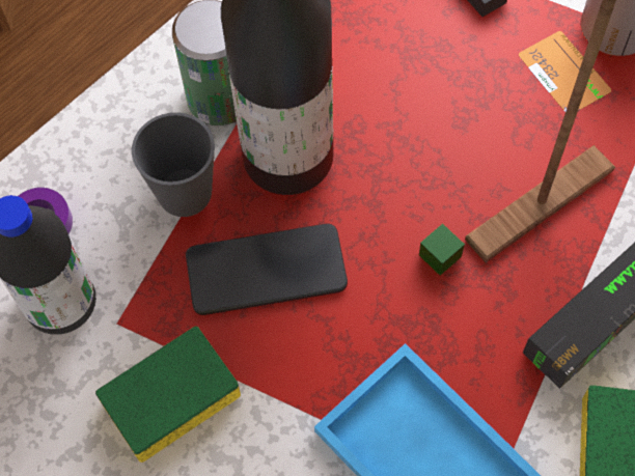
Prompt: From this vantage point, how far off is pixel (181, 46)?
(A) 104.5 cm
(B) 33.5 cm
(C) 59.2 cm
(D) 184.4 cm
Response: (A)

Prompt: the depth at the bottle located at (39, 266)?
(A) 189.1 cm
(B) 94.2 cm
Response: (B)

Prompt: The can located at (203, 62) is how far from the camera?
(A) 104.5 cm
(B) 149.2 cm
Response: (A)

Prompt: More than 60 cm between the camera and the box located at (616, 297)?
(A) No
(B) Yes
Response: (B)

